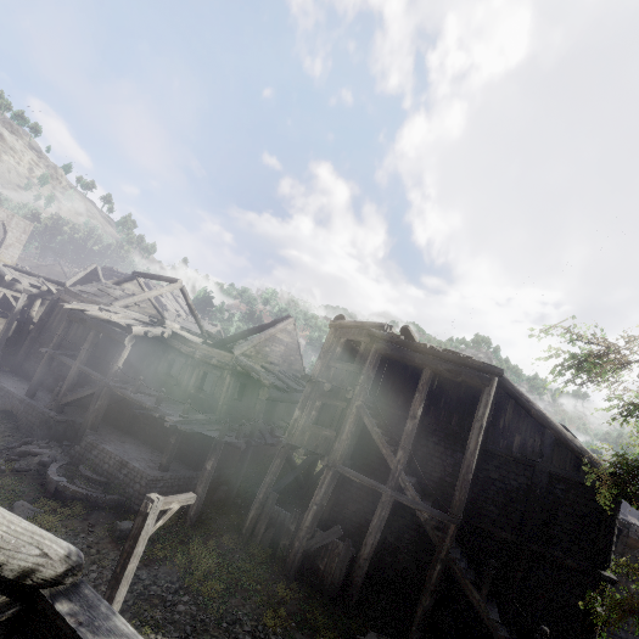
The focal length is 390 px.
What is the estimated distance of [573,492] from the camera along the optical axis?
1363cm

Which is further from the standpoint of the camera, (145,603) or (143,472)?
(143,472)

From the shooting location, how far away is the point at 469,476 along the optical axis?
1302 centimetres

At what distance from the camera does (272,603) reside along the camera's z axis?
12.1m

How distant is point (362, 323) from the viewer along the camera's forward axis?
53.6 feet

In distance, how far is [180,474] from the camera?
16.4m

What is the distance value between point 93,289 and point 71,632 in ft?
86.1

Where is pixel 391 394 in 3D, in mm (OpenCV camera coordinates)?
(3242, 3428, 17028)

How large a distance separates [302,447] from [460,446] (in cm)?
647

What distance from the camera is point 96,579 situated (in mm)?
11350

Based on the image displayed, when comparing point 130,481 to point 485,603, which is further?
point 130,481

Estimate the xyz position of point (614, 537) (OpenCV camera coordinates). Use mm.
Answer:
(10313, 7643, 12695)

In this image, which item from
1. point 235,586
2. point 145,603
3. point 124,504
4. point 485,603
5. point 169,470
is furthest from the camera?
point 169,470

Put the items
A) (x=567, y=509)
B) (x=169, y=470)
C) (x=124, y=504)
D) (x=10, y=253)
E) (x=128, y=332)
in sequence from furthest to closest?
(x=10, y=253), (x=128, y=332), (x=169, y=470), (x=124, y=504), (x=567, y=509)

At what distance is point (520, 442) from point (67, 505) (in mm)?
17328

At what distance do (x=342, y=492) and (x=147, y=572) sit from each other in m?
7.72

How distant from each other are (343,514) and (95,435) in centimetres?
1187

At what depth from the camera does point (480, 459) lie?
589 inches

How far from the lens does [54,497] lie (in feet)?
48.0

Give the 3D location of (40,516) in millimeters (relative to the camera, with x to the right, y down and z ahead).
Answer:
(-9589, 6870, 13428)

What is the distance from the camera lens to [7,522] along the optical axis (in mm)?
3146

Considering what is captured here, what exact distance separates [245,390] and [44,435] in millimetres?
9464
